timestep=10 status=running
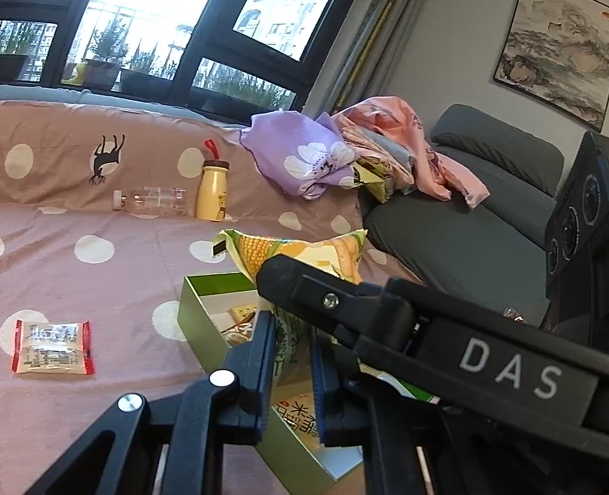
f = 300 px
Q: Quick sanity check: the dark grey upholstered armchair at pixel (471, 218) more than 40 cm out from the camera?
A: yes
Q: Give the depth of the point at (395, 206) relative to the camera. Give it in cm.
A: 97.3
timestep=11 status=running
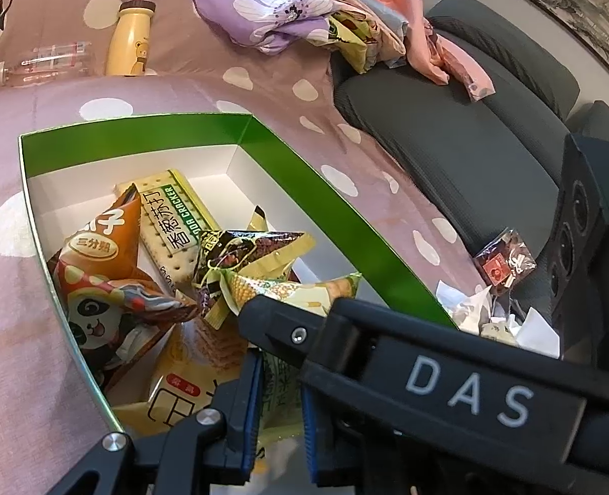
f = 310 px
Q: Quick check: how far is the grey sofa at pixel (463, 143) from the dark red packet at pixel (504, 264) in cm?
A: 30.4
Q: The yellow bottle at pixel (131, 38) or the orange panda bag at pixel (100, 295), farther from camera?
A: yellow bottle
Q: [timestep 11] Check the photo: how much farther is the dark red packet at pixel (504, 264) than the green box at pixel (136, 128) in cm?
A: 35.6
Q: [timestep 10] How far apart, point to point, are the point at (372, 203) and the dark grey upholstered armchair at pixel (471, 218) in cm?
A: 34.6
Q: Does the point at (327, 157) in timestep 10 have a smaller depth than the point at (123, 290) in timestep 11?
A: no
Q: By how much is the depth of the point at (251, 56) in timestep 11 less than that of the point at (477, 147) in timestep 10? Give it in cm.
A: 41.8
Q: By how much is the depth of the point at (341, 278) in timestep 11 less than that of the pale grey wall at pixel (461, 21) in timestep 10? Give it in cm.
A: 97.0
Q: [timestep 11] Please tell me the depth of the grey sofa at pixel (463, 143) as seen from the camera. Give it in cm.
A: 64.9
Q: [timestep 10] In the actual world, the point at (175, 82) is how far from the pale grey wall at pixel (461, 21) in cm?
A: 146.4
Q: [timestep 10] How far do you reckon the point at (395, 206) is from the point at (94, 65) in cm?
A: 129.7
